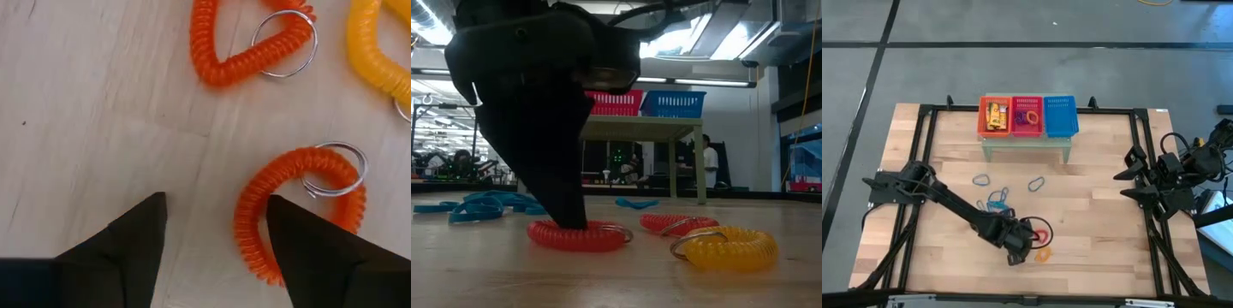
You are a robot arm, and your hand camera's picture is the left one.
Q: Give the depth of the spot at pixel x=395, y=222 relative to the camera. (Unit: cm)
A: 10.4cm
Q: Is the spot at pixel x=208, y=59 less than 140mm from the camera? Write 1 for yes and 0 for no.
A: 1
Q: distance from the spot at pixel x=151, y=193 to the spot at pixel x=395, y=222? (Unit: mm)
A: 89mm
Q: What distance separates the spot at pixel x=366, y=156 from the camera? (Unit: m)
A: 0.105m
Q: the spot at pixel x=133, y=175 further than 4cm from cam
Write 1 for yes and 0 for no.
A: 1
